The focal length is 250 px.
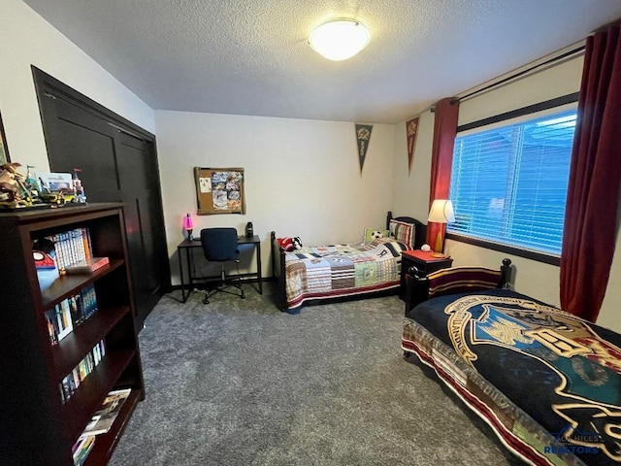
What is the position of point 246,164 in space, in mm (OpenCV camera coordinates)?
(-904, -973, 3625)

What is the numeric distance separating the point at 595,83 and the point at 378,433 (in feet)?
8.58

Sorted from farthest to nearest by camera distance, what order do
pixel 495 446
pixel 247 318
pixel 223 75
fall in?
pixel 247 318
pixel 223 75
pixel 495 446

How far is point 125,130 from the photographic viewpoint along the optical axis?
2.52 metres

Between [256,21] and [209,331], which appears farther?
[209,331]

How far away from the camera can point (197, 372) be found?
1.96 m

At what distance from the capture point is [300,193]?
12.7ft

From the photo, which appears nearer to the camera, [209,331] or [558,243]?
[558,243]

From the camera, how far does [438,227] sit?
306 cm

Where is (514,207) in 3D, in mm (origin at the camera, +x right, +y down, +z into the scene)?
(1898, -239, 2367)

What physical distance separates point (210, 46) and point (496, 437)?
3.06m

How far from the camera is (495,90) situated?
8.05ft

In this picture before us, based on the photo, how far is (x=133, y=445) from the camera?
139 cm

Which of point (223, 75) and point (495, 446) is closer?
point (495, 446)

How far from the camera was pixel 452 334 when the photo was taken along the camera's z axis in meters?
1.63

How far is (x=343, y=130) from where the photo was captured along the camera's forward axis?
3.90m

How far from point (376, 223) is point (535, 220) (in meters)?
2.24

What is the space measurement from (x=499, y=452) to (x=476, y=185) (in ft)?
7.66

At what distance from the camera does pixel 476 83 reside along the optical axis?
2.51 m

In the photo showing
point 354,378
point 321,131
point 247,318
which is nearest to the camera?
point 354,378

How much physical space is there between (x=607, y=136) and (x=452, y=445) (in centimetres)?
209

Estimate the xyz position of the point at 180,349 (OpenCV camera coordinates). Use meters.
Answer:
(-1.15, 1.03, 2.26)

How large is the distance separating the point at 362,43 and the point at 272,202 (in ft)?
8.06
